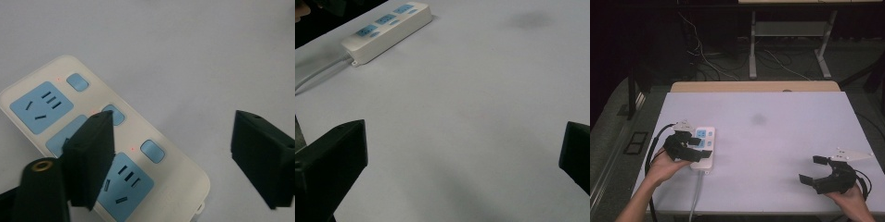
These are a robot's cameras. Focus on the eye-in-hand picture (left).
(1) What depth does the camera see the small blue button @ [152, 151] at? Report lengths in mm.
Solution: around 155 mm
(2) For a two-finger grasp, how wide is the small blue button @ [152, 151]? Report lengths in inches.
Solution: around 0.5 in
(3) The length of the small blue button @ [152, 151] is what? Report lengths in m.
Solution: around 0.019 m
